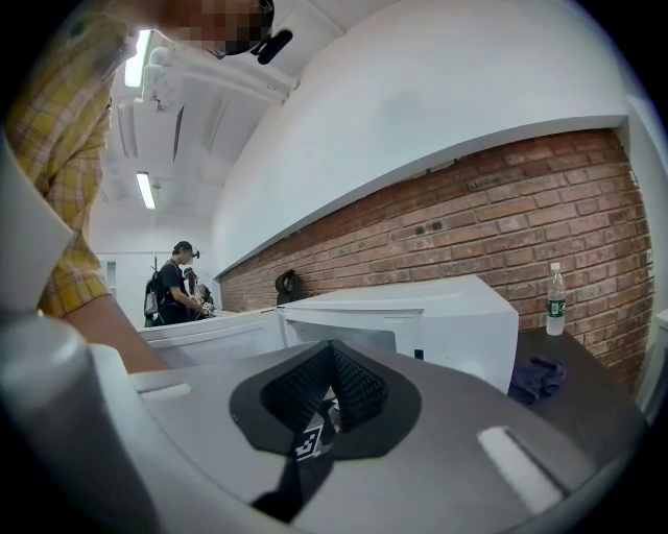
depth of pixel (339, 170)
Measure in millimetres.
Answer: 690 millimetres or so.
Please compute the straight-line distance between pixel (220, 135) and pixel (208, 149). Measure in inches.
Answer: That's roughly 15.6 inches.
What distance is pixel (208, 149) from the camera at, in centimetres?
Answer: Pixel (208, 149) sits about 170.5 centimetres away.
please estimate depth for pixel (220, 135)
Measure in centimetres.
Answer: It's roughly 153.1 centimetres from the lens.
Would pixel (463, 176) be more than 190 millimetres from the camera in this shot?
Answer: Yes
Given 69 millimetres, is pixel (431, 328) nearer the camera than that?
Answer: No
